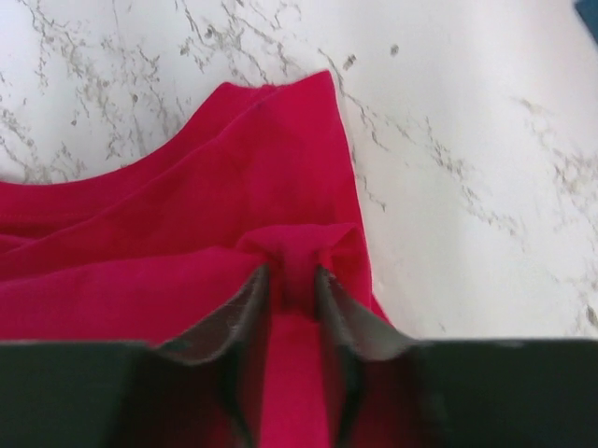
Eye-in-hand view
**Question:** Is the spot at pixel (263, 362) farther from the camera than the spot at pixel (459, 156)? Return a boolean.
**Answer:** False

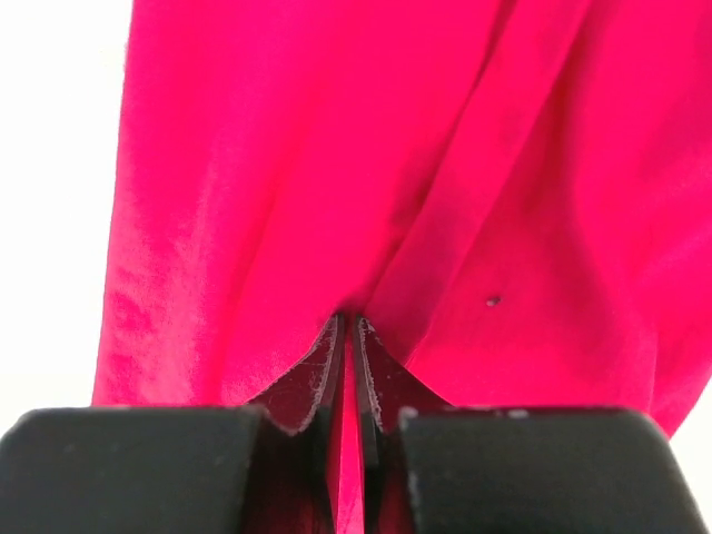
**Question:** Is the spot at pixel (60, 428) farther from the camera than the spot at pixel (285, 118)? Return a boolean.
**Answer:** False

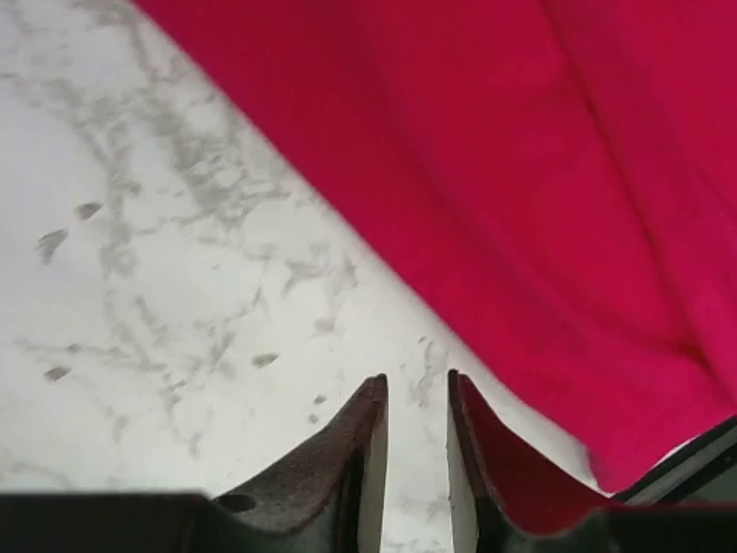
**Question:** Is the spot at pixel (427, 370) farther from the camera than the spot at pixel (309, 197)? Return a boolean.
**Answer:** True

